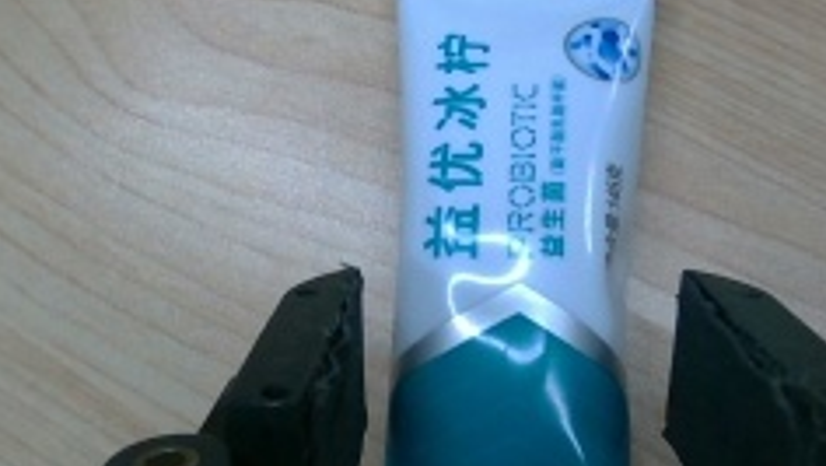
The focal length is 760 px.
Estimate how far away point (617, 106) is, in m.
0.116
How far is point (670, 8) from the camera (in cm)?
13.4
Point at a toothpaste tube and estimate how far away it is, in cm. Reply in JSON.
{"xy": [523, 19], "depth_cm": 12.2}
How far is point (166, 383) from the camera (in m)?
0.126
